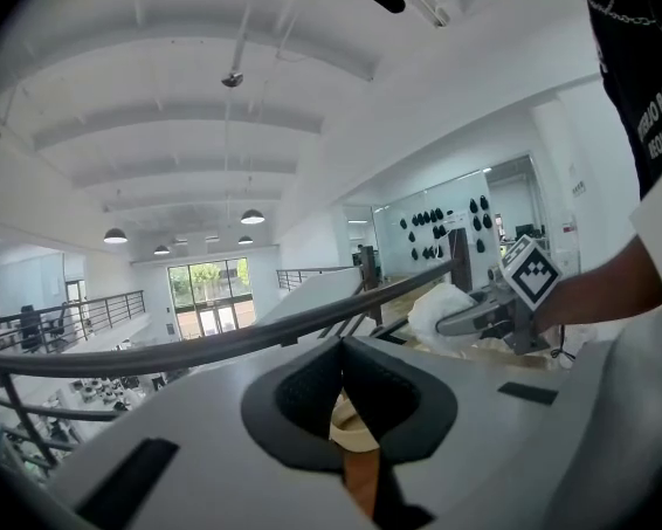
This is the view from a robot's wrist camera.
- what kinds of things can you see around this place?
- railings, hanging lamps, windows, a person's arm, a gripper, dark items on a wall
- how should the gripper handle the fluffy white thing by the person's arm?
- pinch it gently, since it looks soft and easy to squash.
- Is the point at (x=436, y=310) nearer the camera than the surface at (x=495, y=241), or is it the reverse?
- the point at (x=436, y=310)
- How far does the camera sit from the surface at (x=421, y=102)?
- around 4.3 feet
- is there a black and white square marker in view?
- yes, on the gripper device
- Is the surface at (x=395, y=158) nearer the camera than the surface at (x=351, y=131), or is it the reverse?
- the surface at (x=395, y=158)
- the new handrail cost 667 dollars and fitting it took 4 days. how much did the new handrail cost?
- the new handrail cost 667 dollars.
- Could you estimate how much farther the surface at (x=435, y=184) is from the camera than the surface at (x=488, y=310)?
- around 9.4 feet
